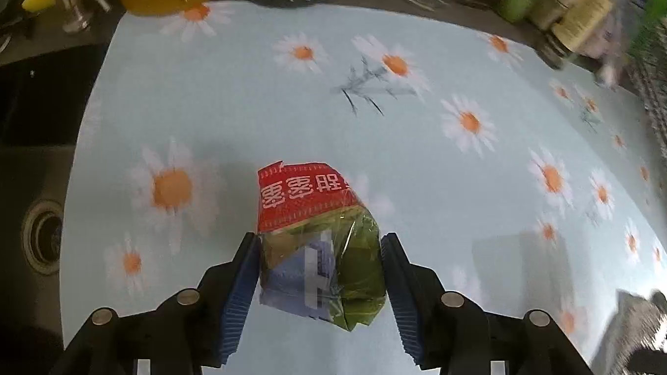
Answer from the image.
The smaller red-and-green snack wrapper at (317, 250) has a width of 46 millimetres.
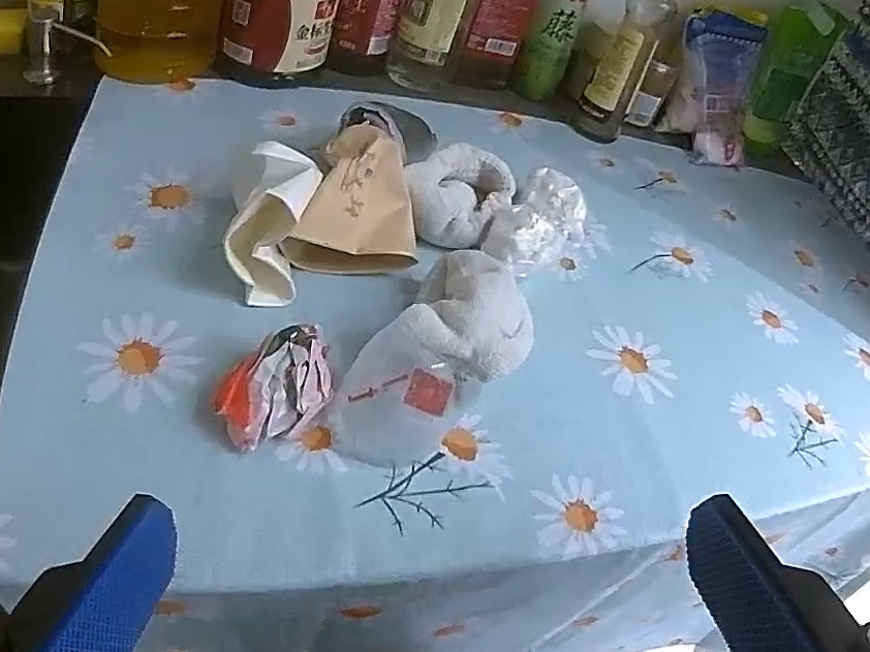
The crumpled red-and-white wrapper at (279, 395) has a width of 43 millimetres.
